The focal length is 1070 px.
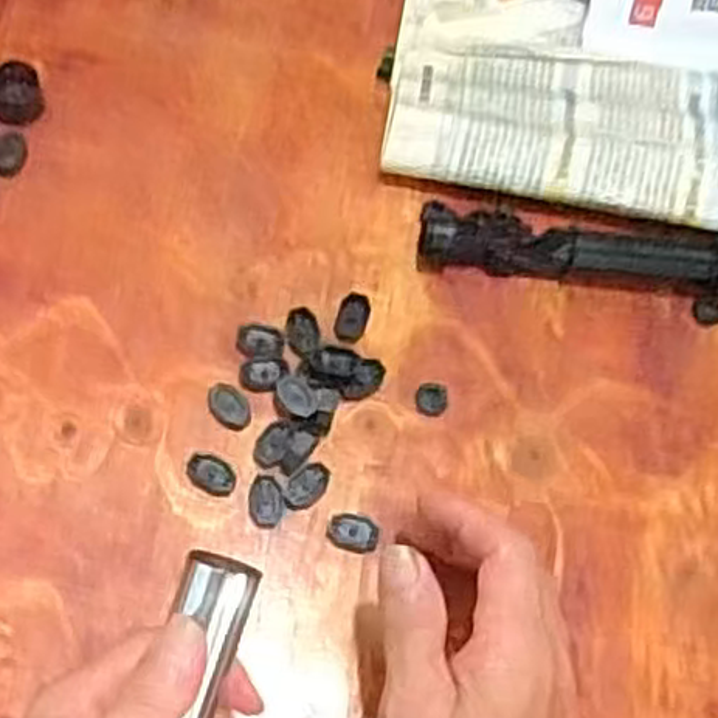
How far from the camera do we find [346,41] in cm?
56.5

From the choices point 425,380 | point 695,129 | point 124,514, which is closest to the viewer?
point 124,514

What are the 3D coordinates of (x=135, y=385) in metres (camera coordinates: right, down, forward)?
(-0.099, 0.011, 0.472)

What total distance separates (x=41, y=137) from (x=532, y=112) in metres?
0.23

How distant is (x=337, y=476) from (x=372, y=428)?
28 millimetres

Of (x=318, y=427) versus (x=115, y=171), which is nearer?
(x=318, y=427)

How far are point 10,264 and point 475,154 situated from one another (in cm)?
22.0

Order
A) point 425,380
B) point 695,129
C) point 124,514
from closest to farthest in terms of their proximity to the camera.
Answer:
point 124,514 → point 425,380 → point 695,129

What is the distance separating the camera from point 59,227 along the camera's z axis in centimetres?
50.3

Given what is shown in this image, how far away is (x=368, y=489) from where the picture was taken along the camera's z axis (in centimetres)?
46.6

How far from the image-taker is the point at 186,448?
1.513ft

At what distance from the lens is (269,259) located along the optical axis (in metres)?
0.51

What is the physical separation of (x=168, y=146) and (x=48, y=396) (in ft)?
0.46

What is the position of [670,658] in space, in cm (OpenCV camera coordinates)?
(12.8, 12.5, 45.6)

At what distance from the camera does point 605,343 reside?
512 millimetres

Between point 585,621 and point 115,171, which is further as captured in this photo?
point 115,171

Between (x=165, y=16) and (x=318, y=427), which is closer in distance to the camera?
(x=318, y=427)

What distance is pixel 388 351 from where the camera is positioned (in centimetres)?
49.5

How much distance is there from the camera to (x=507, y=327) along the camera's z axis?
50.9 centimetres

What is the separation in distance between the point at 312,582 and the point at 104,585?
0.290ft

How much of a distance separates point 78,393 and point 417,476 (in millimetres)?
154

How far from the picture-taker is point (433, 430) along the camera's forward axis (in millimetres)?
483

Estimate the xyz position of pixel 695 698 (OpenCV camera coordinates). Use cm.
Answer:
(13.7, 14.0, 45.0)
